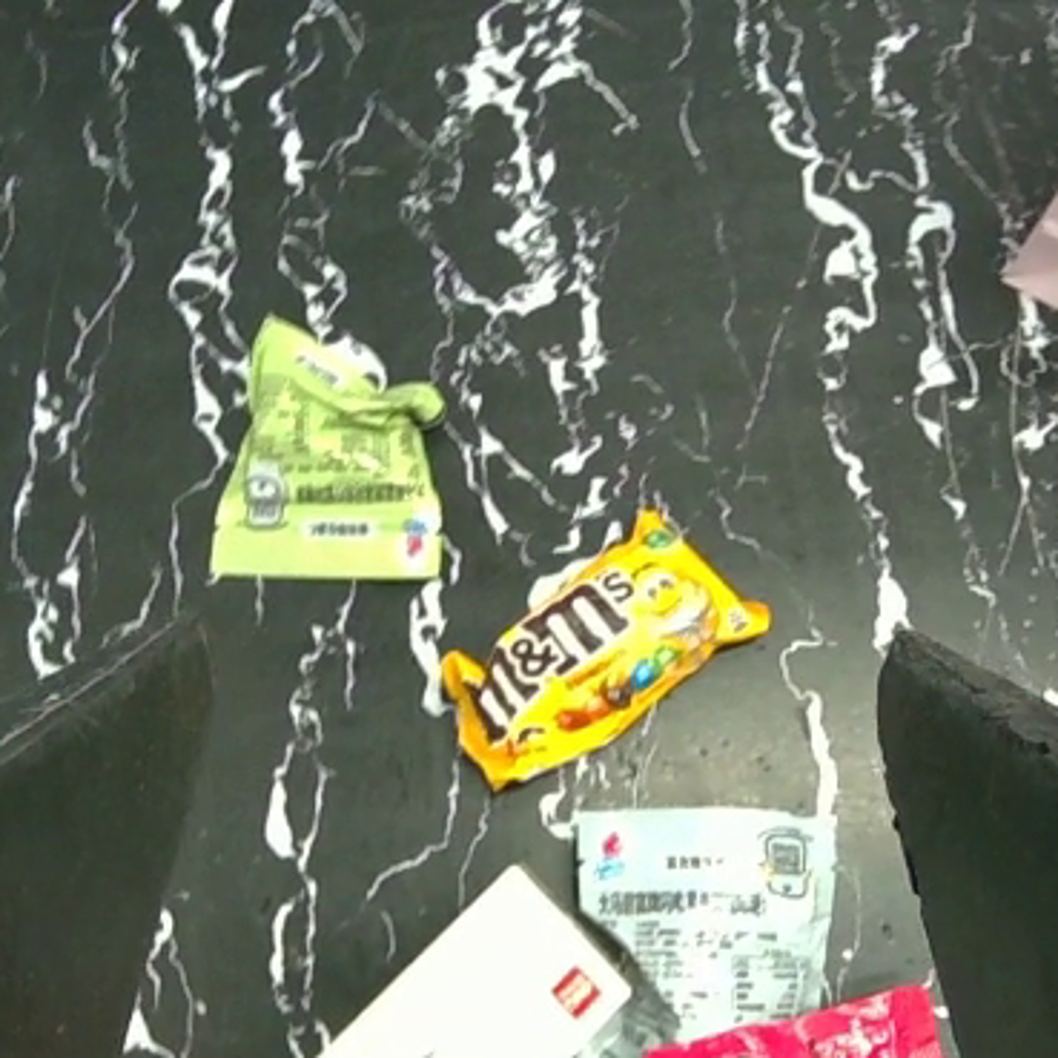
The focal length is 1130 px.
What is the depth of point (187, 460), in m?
0.453
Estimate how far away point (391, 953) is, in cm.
38.8
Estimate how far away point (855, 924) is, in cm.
39.3
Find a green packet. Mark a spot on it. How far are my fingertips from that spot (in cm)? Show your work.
Where the fingertips would meet: at (538, 655), depth ≈ 14.9 cm
Green packet: at (328, 497), depth ≈ 43.4 cm
Ahead = object depth - fingertip depth = 43.4 - 14.9 = 28.5 cm
Right of the fingertips ≈ -8.4 cm
Down from the fingertips ≈ -2.5 cm
Distance = √(ahead² + right² + down²) = √(28.5² + (-8.4)² + (-2.5)²) = 29.8 cm
